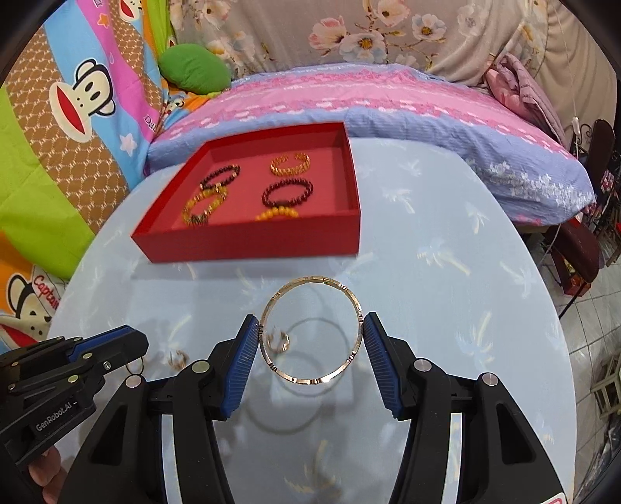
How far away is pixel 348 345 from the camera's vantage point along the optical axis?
168 mm

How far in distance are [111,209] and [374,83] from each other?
0.830 meters

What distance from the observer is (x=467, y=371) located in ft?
0.451

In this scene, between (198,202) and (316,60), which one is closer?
(198,202)

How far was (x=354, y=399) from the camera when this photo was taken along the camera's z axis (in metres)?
0.142

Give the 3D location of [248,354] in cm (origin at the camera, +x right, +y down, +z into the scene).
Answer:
(-2.8, 4.2, 9.9)

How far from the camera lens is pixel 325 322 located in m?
0.182

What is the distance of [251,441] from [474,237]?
27.9 cm

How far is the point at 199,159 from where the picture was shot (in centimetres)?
34.0

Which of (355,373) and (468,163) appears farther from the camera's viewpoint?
(468,163)

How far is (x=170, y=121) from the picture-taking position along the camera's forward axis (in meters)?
0.547

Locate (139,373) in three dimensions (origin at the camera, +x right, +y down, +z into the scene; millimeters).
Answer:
(-158, 104, 161)

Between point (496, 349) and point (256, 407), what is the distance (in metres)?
0.191

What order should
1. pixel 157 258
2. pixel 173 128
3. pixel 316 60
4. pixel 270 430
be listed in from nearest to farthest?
1. pixel 270 430
2. pixel 157 258
3. pixel 173 128
4. pixel 316 60

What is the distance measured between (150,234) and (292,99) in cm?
51.1

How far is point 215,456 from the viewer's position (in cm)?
4.2

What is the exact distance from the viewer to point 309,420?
0.446 ft
